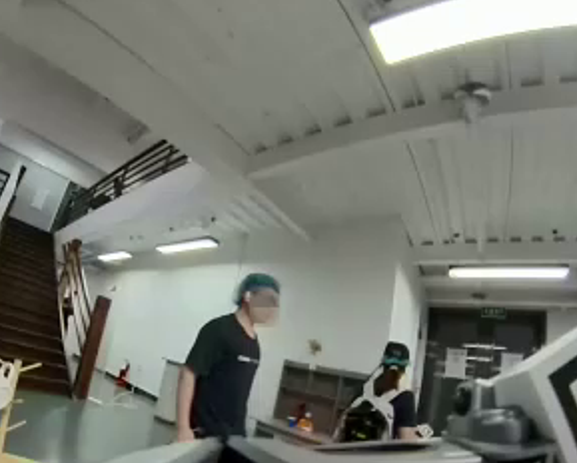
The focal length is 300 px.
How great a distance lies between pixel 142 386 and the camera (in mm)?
3614

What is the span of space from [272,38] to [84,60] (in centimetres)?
112.2

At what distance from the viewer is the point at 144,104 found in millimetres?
1844

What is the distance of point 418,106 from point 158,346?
4087 mm

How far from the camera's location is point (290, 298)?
3273 millimetres

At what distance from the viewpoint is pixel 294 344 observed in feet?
9.757

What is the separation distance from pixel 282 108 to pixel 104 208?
10.650ft

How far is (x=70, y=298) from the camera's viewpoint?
366.7cm

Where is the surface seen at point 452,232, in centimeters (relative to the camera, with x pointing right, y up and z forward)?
(178.7, 3.7, 327.7)

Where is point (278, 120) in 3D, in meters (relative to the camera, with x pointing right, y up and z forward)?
(-0.055, 0.825, 2.266)

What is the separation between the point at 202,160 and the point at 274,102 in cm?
71.1

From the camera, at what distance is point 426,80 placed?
5.751ft

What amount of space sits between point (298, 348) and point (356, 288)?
0.835 metres

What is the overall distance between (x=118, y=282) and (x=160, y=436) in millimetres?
3570

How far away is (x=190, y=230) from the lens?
4175mm

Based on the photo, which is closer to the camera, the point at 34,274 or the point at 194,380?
the point at 194,380

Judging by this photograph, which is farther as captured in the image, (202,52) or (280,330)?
(280,330)

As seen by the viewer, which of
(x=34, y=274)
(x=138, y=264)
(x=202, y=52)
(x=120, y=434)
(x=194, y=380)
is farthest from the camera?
(x=138, y=264)

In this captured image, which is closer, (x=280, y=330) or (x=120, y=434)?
(x=120, y=434)

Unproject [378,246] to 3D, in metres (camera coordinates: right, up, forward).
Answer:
(0.911, -0.136, 3.119)

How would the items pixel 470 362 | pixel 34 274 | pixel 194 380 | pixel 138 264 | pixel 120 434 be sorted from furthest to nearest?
pixel 138 264
pixel 470 362
pixel 34 274
pixel 120 434
pixel 194 380

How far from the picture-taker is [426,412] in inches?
168.12

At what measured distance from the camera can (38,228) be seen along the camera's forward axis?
4777 mm
